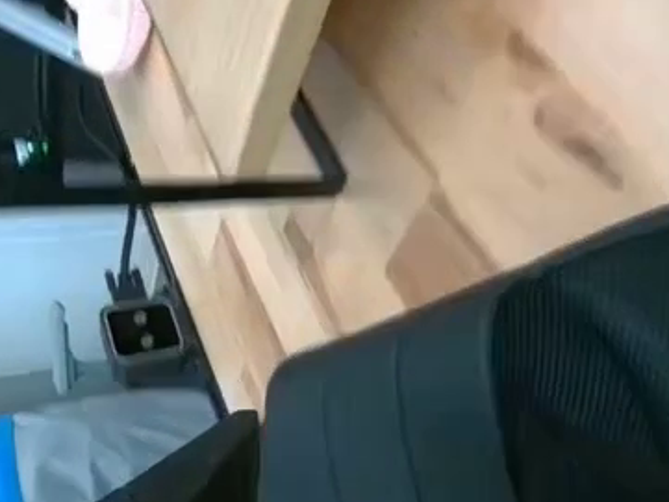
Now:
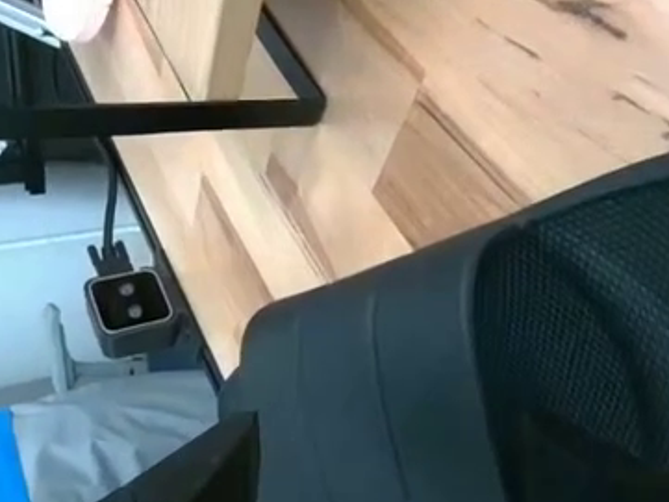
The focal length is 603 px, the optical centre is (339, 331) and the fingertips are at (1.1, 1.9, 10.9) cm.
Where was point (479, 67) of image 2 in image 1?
[490, 179]
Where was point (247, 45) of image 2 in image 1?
[279, 125]
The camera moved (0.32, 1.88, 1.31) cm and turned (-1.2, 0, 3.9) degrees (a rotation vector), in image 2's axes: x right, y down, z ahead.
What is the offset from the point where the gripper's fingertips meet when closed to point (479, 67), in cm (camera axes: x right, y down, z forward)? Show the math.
In image 1: (490, 179)
Lens distortion: small
Without the rotation = (490, 179) rotated by (1.2, 0, -3.9) degrees = (480, 156)
Shift in y = 156 − 67 = 89 px
Pixels from centre = 156 − 331 = -175 px
Depth = (focal length × move down − pixels from centre × move ahead) / shift = (603 × 1.88 − (-175) × 1.31) / 89 = (1133.64 − (-229.25)) / 89 = 1362.89 / 89 = 15.3 cm
Right of the camera = (x − centre x) × depth / focal length = (479 − 339) × 15.3 / 603 = 3.6 cm
Down from the camera = (y − centre y) × depth / focal length = (67 − 331) × 15.3 / 603 = -6.7 cm
From the fingertips = (right, down, depth) − fingertips = (3.6, -6.7, 15.3) − (1.1, 1.9, 10.9) = (2.5, -8.6, 4.4) cm
Would the fingertips close on that exact spot? no
